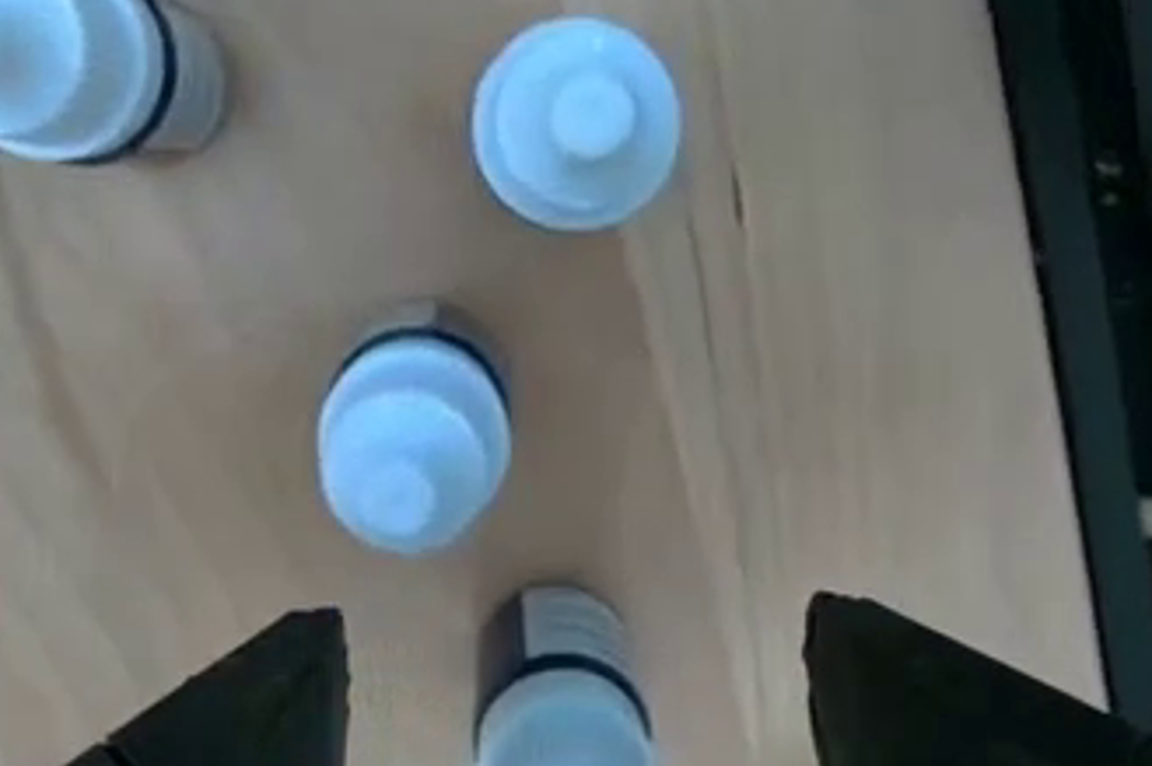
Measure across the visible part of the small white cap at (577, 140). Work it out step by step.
True size ≈ 1.6 cm
Edge pixels: (577, 19), (577, 229)
Size in pixels = 229 - 19 = 210 px
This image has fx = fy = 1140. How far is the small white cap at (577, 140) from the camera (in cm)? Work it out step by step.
Depth = focal length × true size / size in pixels = 1140 × 1.6 / 210 = 8.7 cm
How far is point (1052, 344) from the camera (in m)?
0.132
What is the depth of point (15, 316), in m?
0.133
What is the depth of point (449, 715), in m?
0.143
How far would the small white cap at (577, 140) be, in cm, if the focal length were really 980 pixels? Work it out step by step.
Depth = focal length × true size / size in pixels = 980 × 1.6 / 210 = 7.5 cm
